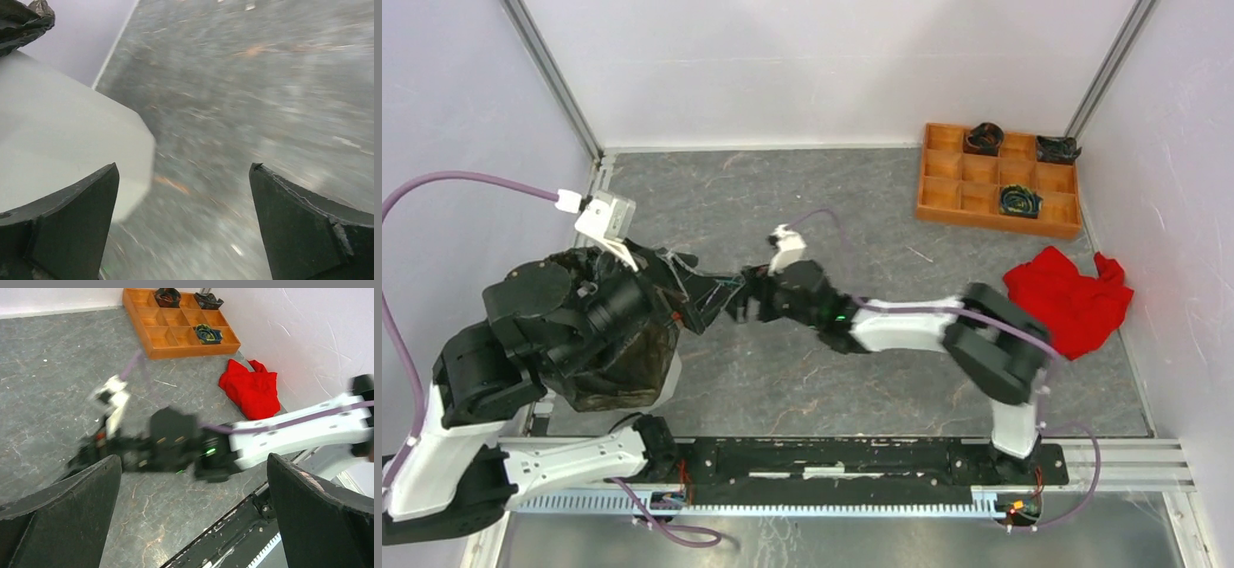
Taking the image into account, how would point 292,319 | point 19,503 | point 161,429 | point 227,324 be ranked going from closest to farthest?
point 19,503 < point 161,429 < point 292,319 < point 227,324

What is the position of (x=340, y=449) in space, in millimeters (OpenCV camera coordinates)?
(263, 37, 419)

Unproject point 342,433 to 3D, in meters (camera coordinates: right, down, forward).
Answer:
(0.203, 0.007, 0.320)

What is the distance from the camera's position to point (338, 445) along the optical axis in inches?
16.82

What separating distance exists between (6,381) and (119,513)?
1.260 feet

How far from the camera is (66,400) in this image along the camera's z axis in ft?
1.96

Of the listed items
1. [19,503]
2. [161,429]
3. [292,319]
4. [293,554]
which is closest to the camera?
[19,503]

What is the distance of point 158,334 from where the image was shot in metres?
0.80

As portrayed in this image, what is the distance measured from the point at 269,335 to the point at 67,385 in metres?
0.67

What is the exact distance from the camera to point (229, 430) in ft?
1.23

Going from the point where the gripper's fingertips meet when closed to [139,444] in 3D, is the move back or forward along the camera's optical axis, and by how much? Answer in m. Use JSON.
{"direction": "forward", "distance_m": 0.216}

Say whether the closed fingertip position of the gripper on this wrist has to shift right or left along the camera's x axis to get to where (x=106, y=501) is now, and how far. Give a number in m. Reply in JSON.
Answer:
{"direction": "left", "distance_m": 0.043}

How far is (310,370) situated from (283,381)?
0.347ft

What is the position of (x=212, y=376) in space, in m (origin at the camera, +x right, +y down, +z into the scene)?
(0.084, -0.169, 0.823)

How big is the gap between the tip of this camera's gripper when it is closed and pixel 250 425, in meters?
0.24

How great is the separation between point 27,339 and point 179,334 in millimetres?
433

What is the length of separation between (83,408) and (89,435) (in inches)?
2.78

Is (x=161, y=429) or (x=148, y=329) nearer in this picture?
(x=161, y=429)

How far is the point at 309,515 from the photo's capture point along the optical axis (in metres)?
0.09

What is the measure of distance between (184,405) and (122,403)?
0.37 m

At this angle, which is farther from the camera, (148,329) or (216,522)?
(148,329)

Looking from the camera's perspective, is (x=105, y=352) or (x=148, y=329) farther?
(x=148, y=329)

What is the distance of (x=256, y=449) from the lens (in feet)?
1.16

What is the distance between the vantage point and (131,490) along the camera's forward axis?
1.818 ft

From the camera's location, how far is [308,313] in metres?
0.75

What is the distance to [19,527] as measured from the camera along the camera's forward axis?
0.213 feet

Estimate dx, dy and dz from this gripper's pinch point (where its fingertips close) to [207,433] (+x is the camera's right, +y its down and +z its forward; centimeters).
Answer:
(2.7, -1.1, 23.4)
